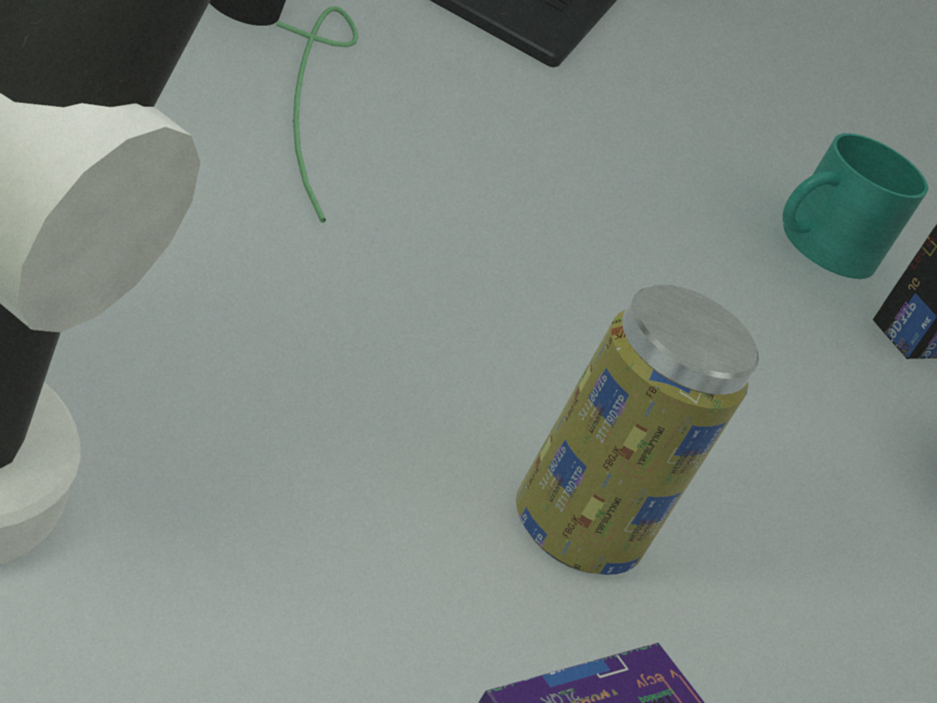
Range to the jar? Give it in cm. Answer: I'd say 91.7 cm.
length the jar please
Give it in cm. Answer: Around 16.6 cm, longest side.
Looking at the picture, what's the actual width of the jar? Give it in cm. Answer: I'd estimate 7.9 cm.
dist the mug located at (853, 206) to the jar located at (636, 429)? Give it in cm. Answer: ~50.3 cm
